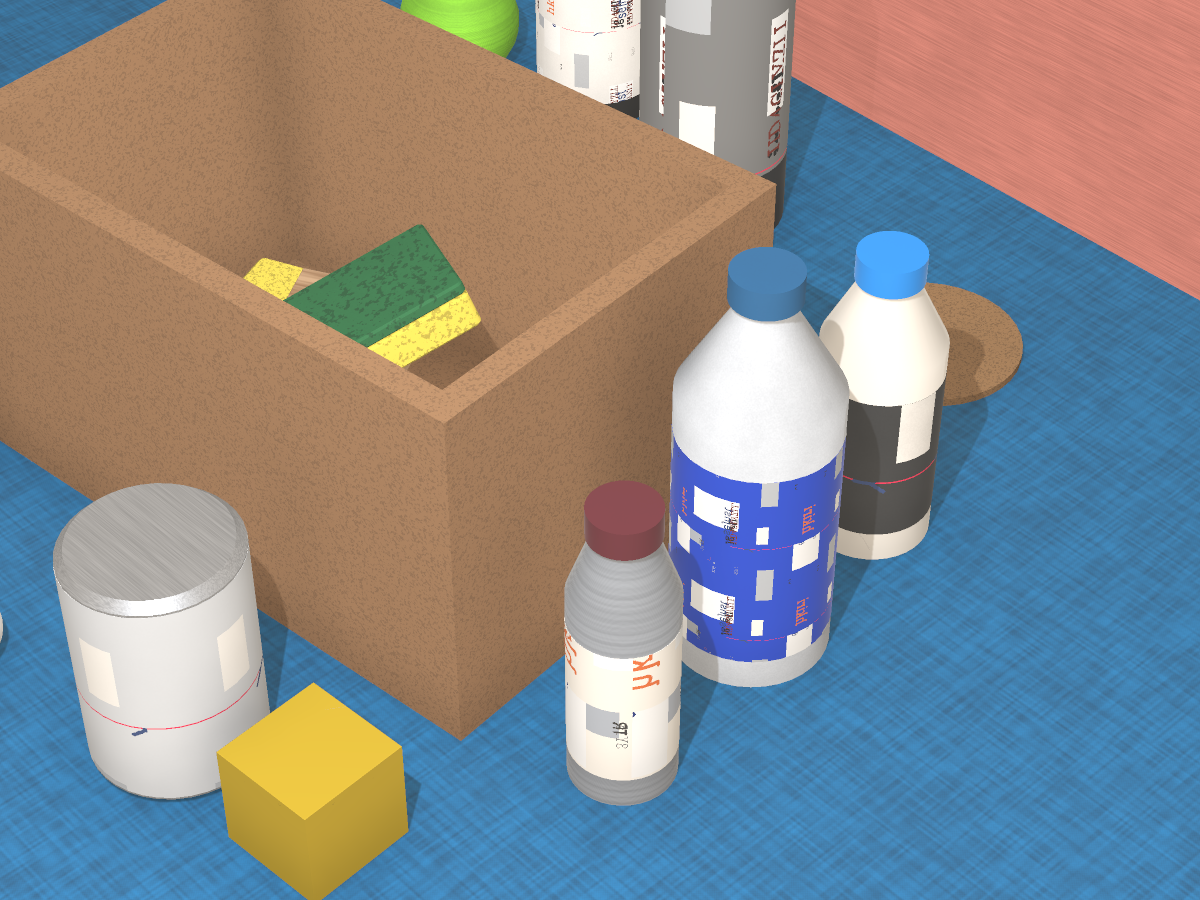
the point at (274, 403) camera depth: 98.0 cm
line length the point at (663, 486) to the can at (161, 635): 23.7 cm
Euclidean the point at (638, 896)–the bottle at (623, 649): 10.0 cm
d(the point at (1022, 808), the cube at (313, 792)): 28.2 cm
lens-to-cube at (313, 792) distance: 93.2 cm
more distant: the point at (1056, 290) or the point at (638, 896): the point at (1056, 290)
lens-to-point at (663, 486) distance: 106.0 cm
